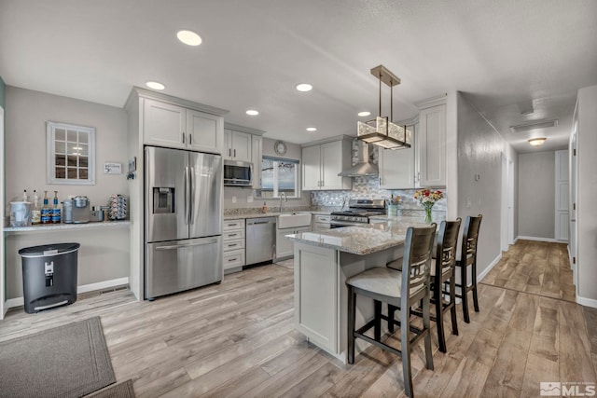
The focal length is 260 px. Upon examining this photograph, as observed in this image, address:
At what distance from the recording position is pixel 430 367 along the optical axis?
1846mm

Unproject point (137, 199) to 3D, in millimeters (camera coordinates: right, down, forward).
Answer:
(-1877, 0, 3078)

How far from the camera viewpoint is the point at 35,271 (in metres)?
2.74

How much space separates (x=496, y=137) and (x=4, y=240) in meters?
7.01

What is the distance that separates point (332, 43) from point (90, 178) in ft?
10.9

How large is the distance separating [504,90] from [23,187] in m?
5.49

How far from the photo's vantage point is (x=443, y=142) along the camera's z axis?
10.3 ft

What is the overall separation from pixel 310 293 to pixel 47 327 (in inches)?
99.2

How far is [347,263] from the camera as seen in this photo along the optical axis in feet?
6.39

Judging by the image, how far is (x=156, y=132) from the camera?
312cm

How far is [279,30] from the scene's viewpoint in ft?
6.28

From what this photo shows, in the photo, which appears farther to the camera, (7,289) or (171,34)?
(7,289)

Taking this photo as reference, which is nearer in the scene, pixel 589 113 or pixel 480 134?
pixel 589 113

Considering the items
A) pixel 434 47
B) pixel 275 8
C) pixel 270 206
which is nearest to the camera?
pixel 275 8

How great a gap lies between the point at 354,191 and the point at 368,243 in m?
3.62

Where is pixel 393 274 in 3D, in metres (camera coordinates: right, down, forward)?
(0.70, 0.56, 1.94)

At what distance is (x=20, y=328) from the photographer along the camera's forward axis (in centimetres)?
246

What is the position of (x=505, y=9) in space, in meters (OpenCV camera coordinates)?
(1.32, -1.21, 1.68)

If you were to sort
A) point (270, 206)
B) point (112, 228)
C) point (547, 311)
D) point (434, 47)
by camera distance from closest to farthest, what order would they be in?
point (434, 47) < point (547, 311) < point (112, 228) < point (270, 206)

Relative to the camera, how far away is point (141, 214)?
3033mm

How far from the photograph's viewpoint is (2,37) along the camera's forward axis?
2.01 meters

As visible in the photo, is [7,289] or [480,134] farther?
[480,134]

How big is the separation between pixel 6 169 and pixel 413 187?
16.8 ft
